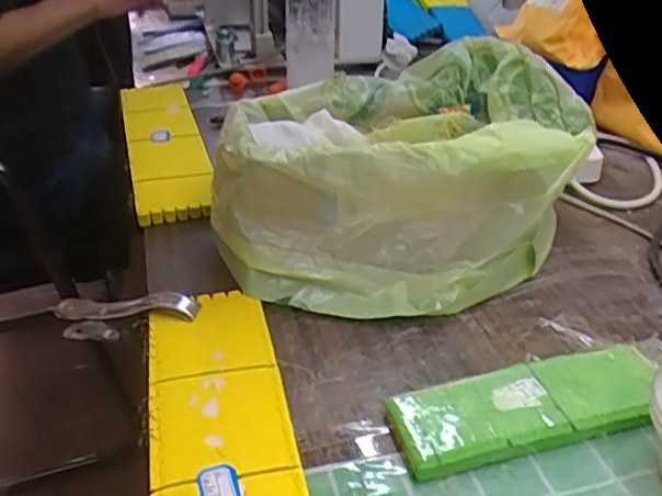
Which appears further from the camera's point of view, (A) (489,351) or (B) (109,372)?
(B) (109,372)

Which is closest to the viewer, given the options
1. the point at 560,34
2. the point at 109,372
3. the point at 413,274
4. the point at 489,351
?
the point at 489,351

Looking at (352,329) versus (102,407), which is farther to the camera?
(102,407)

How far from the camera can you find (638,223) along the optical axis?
59.9cm

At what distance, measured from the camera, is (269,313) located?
472 mm

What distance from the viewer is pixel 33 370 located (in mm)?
1397

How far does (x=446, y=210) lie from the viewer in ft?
1.594

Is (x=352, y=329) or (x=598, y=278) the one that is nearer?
(x=352, y=329)

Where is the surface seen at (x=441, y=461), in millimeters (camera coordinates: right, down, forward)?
(61, 119, 353)

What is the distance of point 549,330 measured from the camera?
45.8 centimetres

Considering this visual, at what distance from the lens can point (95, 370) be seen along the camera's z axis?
1.428m

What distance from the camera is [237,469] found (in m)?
0.341

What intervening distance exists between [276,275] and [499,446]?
0.204m

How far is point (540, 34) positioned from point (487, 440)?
1.848 feet

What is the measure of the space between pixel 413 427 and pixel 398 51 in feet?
2.494

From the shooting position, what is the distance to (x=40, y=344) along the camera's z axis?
1420 millimetres

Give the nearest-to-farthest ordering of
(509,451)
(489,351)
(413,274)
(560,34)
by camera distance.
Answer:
1. (509,451)
2. (489,351)
3. (413,274)
4. (560,34)

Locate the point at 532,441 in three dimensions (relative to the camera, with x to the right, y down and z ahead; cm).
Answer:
(11.6, 11.1, 36.4)

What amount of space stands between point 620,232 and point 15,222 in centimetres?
81.8

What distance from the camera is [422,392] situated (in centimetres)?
39.5

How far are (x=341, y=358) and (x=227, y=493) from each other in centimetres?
13.4

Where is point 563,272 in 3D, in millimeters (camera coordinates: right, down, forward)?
(194, 21, 527)

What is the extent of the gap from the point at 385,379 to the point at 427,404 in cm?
4.3
